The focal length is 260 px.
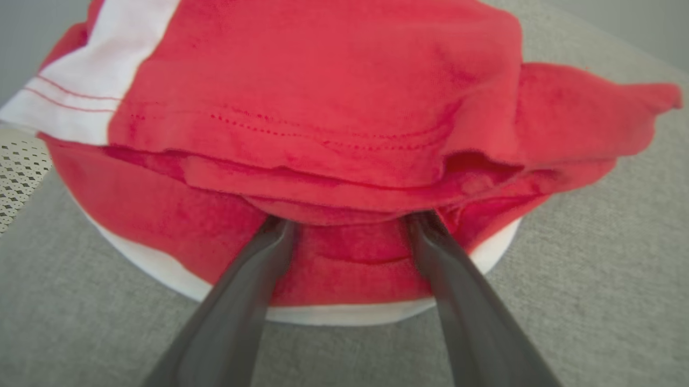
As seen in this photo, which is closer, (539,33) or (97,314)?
(97,314)

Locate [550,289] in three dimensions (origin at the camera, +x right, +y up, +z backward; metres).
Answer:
(0.063, -0.032, -0.078)

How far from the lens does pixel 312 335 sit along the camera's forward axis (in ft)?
0.23

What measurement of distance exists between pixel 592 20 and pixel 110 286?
8.81 inches

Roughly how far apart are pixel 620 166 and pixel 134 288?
0.17m

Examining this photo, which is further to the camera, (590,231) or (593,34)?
(593,34)

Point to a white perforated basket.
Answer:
[16,172]

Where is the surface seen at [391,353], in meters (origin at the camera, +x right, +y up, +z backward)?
(0.013, -0.045, -0.070)

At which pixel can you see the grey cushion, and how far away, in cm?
(592, 279), 8.0 cm

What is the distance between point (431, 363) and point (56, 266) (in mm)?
112

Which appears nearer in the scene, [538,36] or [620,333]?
[620,333]

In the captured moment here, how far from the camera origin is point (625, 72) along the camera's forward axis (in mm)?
111

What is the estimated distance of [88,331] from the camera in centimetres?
6.8

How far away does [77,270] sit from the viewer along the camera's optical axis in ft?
0.24

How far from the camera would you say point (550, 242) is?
82 mm

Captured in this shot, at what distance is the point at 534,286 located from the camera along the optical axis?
0.08 m

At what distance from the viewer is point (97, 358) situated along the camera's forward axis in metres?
0.07

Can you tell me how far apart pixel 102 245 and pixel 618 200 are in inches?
6.73

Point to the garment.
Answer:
(323,107)

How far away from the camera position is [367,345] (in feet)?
0.23
